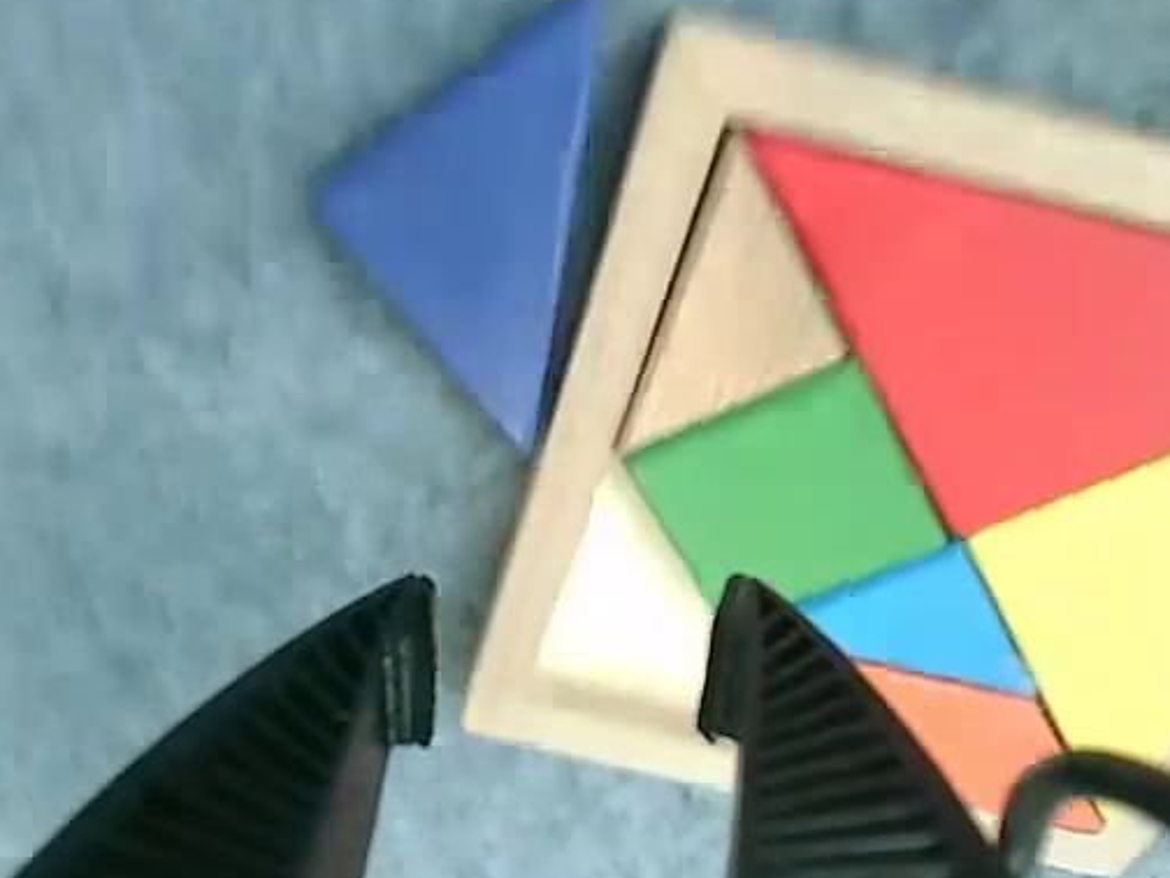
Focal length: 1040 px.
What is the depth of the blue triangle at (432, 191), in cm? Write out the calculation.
Physical size ≈ 3.4 cm
Edges: (330, 173), (576, 218)
Size in pixels = √((576 − 330)² + (218 − 173)²) = 250 px
Distance = focal length × physical size / size in pixels = 1040 × 3.4 / 250 = 14.1 cm
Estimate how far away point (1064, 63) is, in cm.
13.0
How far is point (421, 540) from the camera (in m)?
0.172
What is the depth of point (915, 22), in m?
0.129
